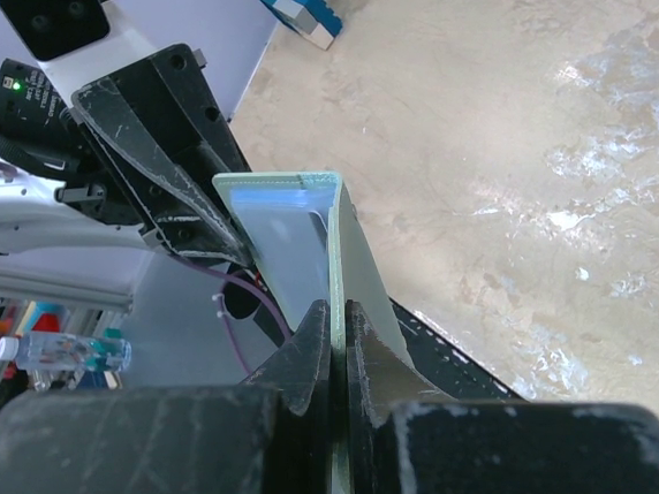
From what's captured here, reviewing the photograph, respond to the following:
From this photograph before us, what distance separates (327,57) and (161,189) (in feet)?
1.420

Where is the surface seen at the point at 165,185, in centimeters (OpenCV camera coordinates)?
(-8.1, -3.0, 22.7)

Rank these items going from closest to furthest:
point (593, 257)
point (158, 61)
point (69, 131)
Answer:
point (158, 61), point (69, 131), point (593, 257)

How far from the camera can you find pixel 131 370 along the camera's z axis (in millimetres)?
754

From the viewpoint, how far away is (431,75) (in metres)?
0.488

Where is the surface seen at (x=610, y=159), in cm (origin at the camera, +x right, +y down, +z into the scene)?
(22.1, -6.9, 34.8)

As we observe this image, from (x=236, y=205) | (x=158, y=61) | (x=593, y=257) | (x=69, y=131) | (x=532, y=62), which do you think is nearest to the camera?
(x=236, y=205)

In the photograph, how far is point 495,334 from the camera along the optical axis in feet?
1.235

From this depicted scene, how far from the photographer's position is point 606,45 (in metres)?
0.370

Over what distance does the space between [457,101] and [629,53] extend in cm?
15.0

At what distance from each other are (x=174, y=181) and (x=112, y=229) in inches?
11.86

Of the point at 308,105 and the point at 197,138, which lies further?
the point at 308,105

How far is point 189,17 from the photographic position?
0.683m

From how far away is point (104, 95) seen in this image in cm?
22.9

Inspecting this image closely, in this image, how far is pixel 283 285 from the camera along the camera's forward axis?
21.4 cm

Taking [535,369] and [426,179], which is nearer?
[535,369]

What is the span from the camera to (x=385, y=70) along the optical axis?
0.534m

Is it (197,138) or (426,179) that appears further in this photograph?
(426,179)

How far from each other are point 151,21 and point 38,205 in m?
0.381

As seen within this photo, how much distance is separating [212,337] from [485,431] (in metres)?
0.631

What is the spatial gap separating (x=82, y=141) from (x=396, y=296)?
29.9 centimetres

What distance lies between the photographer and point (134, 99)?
0.234 m

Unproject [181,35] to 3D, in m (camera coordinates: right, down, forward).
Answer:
(-0.221, -0.317, 0.688)
